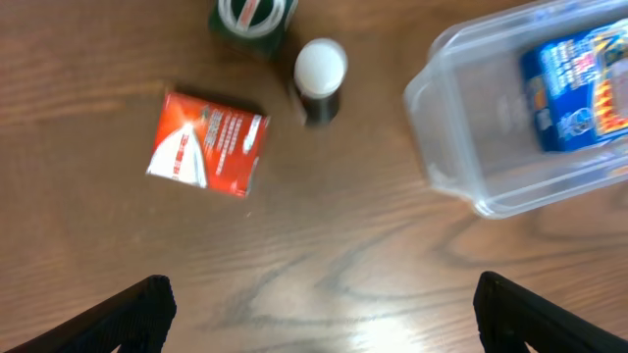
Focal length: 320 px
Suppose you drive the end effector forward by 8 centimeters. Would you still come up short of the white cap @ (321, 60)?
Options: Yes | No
Yes
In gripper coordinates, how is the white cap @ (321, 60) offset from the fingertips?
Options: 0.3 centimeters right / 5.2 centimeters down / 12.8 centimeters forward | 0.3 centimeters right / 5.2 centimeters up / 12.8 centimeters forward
0.3 centimeters right / 5.2 centimeters up / 12.8 centimeters forward
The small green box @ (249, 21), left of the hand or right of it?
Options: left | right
left
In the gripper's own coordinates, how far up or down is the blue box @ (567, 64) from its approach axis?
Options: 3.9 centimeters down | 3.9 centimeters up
3.9 centimeters up
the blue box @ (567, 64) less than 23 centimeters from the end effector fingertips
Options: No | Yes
No
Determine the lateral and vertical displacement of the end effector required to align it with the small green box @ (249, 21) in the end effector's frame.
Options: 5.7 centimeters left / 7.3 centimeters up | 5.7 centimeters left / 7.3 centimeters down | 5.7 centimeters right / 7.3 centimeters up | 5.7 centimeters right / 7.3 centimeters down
5.7 centimeters left / 7.3 centimeters up
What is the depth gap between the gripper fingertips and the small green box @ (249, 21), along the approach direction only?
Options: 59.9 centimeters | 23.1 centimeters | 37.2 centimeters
23.1 centimeters
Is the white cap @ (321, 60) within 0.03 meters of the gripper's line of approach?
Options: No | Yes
No
